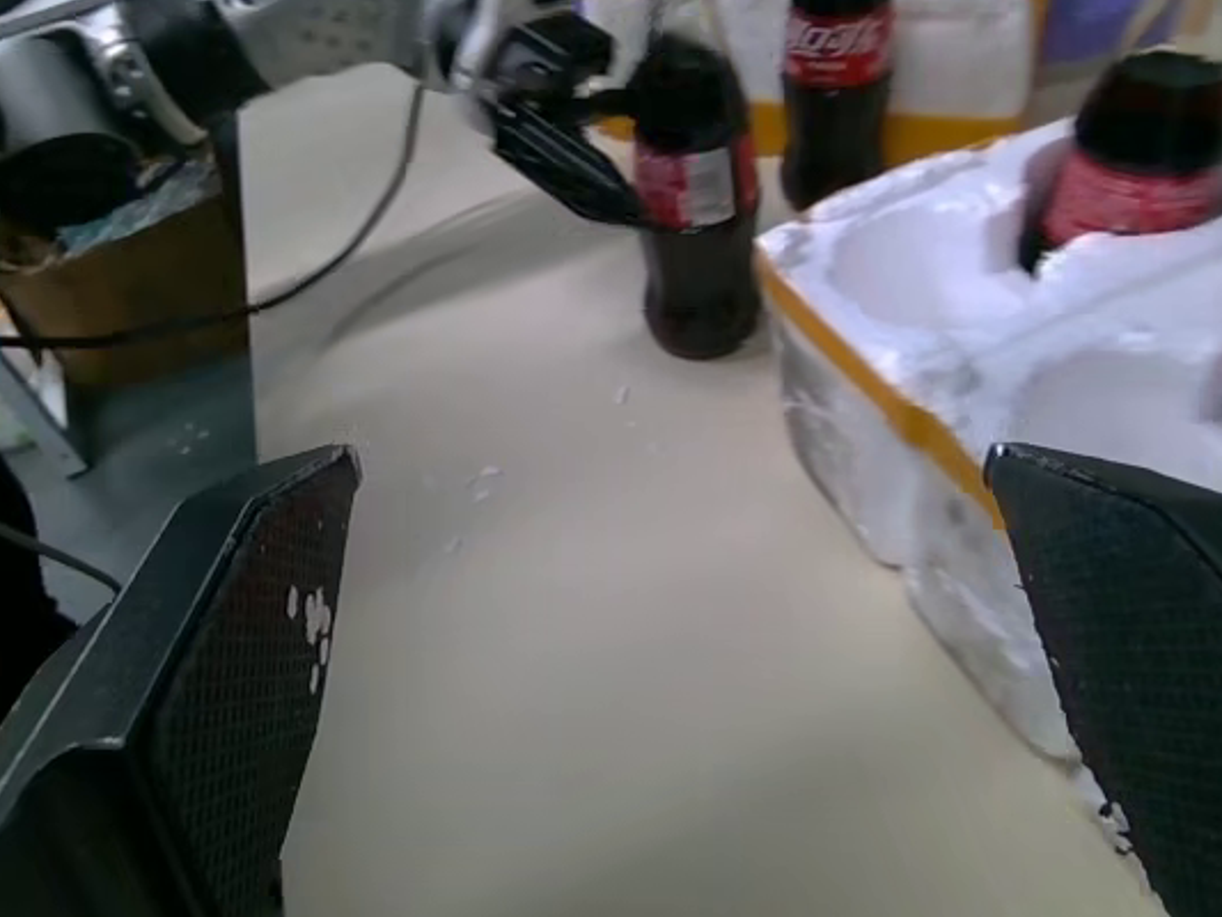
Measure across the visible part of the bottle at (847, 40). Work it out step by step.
Physical span: about 4.9 cm
Edge pixels: (787, 36), (892, 44)
Span in pixels = sqrt((892 - 787)^2 + (44 - 36)^2) = 105 px
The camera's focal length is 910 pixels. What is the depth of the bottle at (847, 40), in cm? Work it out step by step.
Depth = focal length * physical span / span in pixels = 910 * 4.9 / 105 = 42.5 cm
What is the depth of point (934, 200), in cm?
33.4
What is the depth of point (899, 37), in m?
0.46
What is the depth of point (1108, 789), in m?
0.08
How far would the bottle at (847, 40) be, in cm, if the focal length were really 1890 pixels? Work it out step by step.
Depth = focal length * physical span / span in pixels = 1890 * 4.9 / 105 = 88.2 cm
